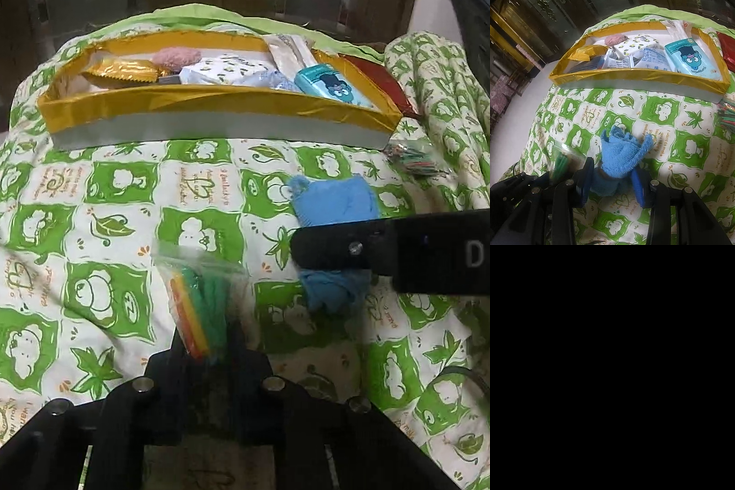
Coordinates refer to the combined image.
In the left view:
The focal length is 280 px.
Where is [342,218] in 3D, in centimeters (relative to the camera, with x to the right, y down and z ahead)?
(4.9, -1.3, 13.3)

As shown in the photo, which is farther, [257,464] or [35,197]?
[35,197]

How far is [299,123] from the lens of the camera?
19.8 centimetres

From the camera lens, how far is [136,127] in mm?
174

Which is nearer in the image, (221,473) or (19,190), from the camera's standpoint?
(221,473)

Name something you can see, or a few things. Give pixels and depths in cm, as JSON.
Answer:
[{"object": "green-and-white patterned quilt", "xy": [37, 269], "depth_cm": 11.8}]

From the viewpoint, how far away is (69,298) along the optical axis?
11.3 cm

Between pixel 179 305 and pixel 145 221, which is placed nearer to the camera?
pixel 179 305

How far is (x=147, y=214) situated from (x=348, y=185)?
0.364 feet

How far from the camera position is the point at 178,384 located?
0.07 meters

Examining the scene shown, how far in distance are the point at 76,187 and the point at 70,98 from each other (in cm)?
6.1

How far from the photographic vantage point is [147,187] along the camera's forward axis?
0.16 m

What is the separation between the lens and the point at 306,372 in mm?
112

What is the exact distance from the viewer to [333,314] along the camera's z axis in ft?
0.43

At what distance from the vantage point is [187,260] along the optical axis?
131 mm

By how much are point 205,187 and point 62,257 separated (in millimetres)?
92

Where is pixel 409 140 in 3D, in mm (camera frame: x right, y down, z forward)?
(182, -114, 253)

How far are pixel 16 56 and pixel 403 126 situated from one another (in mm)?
1408
